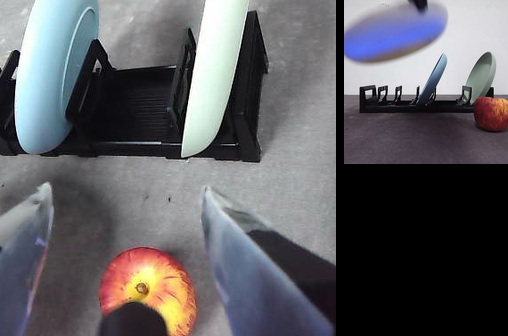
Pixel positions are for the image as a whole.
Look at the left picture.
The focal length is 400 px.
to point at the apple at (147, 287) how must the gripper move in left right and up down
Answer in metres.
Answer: right 0.015, down 0.147
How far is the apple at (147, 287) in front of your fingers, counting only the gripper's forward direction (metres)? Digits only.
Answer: 0.115
